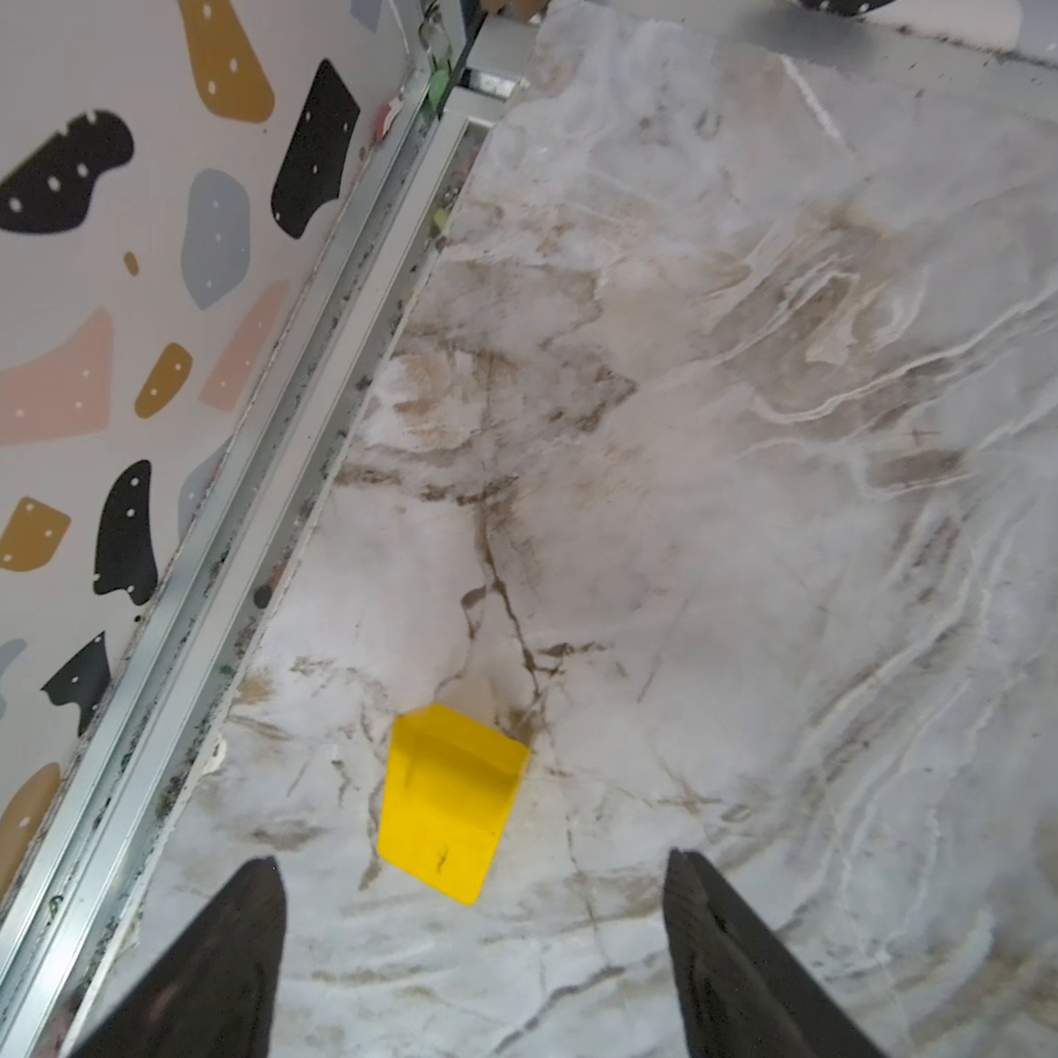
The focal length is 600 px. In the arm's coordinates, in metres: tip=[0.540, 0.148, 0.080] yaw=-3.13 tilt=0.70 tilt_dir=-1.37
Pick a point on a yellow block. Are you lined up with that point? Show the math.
Yellow block: pixel (455, 765)
Going straight down, the gripper lands at: (499, 844)
Offset right in the picture: about -0.008 m
Offset up in the picture: about 0.016 m
Picture right, in the arm's axes = (cos(yaw), sin(yaw)) = (cos(-3.13), sin(-3.13)) = (-1.000, -0.012)
Picture up, in the arm's axes = (-sin(yaw), cos(yaw)) = (0.012, -1.000)
Move = offset right * picture right + offset up * picture up = -0.008 * (-1.000, -0.012) + 0.016 * (0.012, -1.000) = (0.008, -0.016) m
New position = tip + move = (0.540, 0.148) + (0.008, -0.016) = (0.548, 0.132) m
Length of the move = sqrt(0.008^2 + (-0.016)^2) = 0.018 m
Lined up (within 0.02 m)? 0.018 < 0.02, so yes
